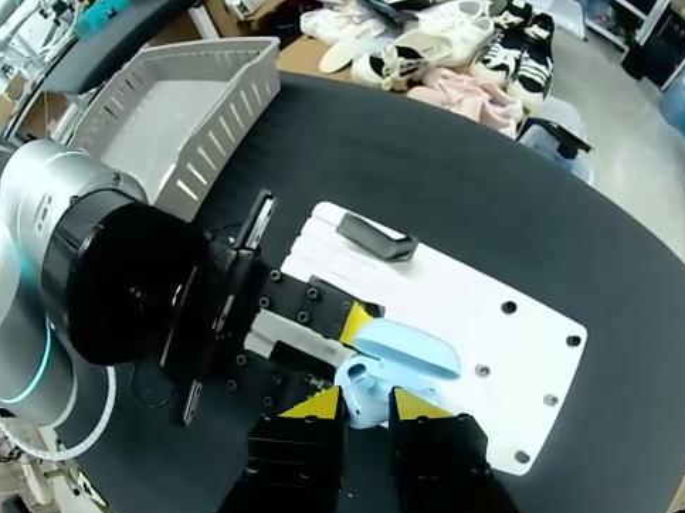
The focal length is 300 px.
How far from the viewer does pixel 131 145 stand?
38.4 centimetres

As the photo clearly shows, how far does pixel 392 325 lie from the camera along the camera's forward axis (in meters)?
0.115

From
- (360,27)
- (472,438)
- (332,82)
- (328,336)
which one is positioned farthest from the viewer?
(360,27)

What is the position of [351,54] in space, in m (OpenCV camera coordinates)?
(0.010, -0.521, 0.642)

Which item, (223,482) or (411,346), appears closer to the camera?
(411,346)

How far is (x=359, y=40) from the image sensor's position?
644mm

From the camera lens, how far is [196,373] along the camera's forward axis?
5.03 inches

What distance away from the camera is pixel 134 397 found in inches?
10.50

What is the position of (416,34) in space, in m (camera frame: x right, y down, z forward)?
(0.151, -0.506, 0.524)

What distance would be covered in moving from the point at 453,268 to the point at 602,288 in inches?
7.13

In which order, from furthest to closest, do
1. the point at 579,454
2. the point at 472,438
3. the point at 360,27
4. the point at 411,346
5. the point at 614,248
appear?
the point at 360,27
the point at 614,248
the point at 579,454
the point at 411,346
the point at 472,438

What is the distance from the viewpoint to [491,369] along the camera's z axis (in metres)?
0.222

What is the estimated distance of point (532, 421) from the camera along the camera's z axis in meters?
0.201

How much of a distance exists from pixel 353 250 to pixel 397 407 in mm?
188

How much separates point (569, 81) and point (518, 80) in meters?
1.380

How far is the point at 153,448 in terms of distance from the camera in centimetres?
24.7

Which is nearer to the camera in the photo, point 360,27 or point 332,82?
point 332,82

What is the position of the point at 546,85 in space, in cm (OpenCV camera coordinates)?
(50.2, -45.1, 53.8)

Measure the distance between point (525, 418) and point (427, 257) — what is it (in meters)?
0.178

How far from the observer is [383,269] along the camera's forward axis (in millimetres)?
259

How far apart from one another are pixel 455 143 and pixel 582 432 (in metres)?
0.345

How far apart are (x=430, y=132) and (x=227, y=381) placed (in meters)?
0.308

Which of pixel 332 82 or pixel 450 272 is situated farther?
pixel 332 82
